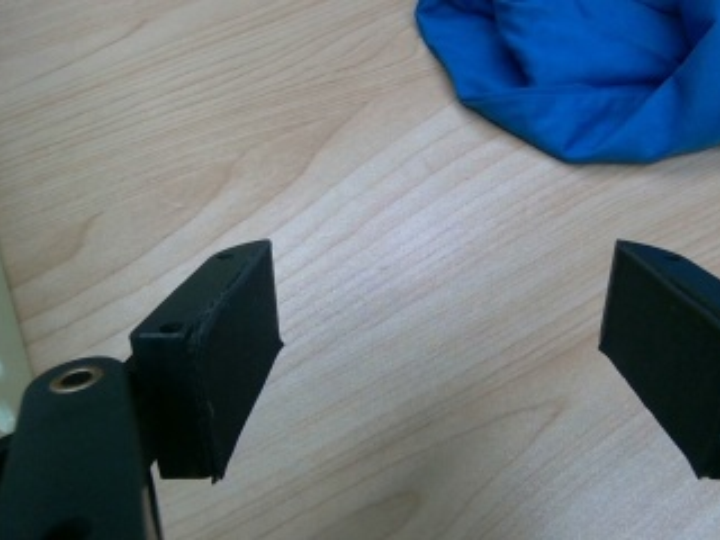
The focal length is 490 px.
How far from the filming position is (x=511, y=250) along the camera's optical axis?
162mm

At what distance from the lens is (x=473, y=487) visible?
0.128 meters

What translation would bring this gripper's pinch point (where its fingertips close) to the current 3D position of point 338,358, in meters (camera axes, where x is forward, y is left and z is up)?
(0.037, 0.026, -0.024)

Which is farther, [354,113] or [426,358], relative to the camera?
[354,113]

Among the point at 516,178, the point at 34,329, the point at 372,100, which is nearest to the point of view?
the point at 34,329

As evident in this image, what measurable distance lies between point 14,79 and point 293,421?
186mm

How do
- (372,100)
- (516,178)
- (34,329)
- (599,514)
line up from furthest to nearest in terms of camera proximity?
(372,100), (516,178), (34,329), (599,514)

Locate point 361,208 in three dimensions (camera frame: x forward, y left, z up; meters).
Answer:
(0.173, -0.001, 0.022)

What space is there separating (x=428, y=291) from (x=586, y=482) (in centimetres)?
7.0

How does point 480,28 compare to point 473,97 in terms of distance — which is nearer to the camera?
point 473,97

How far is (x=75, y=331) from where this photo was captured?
0.155 meters

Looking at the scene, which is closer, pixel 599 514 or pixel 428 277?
pixel 599 514

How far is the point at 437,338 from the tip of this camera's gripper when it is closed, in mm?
43

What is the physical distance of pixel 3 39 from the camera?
0.224m

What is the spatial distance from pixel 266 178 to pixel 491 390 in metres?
0.107

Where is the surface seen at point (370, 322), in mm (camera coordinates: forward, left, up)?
(152, -3, -16)

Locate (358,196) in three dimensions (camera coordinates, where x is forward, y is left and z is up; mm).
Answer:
(175, 0, 26)

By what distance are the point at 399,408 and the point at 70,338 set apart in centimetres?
10.1

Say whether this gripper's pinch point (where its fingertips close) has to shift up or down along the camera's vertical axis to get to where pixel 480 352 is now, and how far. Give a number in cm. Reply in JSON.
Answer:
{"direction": "down", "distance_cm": 2.3}

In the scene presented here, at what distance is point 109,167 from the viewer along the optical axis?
18.7 cm

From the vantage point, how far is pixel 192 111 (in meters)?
0.199

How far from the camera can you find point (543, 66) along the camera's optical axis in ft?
0.601

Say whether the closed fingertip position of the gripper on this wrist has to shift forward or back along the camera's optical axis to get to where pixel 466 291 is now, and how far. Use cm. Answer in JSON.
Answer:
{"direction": "forward", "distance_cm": 4.5}

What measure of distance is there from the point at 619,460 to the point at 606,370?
2.6 centimetres

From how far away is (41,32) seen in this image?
0.740 ft

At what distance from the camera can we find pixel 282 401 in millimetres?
142

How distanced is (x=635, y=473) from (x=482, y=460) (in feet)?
0.138
